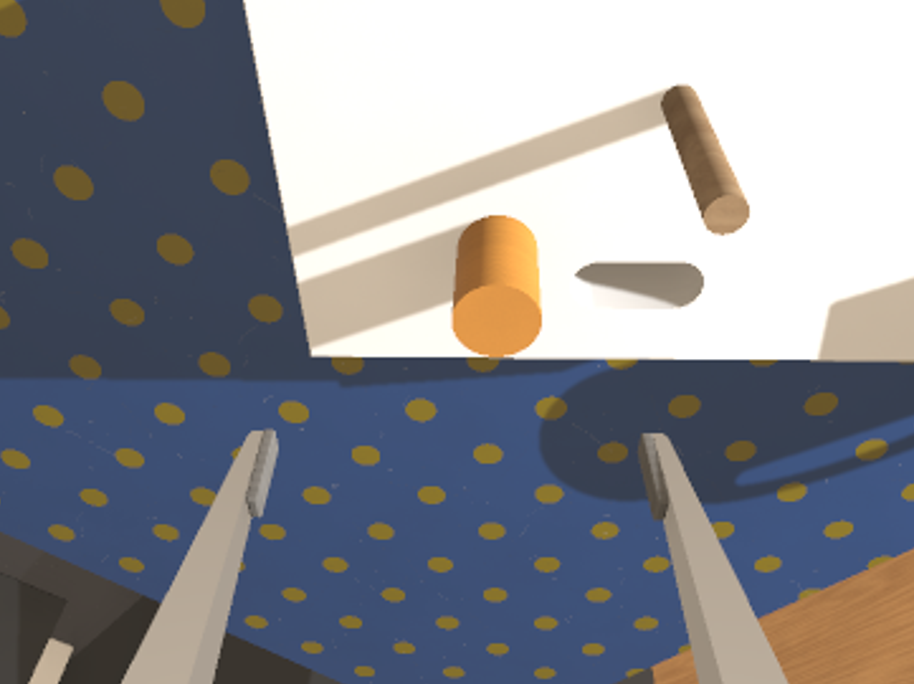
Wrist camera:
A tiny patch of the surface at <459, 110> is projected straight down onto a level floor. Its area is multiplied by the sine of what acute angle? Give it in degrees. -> 90
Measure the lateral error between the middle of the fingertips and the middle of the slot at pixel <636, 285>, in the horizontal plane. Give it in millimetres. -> 58
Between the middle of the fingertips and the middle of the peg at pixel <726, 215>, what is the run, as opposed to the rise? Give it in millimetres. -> 60
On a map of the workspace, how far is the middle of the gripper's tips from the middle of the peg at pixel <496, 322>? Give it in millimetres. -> 19
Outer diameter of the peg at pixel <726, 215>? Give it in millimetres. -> 9
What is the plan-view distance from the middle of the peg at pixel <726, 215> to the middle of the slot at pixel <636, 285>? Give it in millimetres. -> 57
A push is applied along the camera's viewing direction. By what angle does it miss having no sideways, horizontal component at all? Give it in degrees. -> 39
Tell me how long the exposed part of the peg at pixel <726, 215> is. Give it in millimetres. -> 57
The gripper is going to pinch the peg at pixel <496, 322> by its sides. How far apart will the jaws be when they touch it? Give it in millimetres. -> 24
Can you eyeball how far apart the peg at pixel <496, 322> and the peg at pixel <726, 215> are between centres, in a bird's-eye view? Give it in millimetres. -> 64
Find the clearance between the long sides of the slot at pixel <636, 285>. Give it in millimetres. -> 17
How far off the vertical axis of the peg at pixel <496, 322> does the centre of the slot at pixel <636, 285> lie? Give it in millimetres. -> 44
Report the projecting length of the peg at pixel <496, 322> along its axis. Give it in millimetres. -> 35
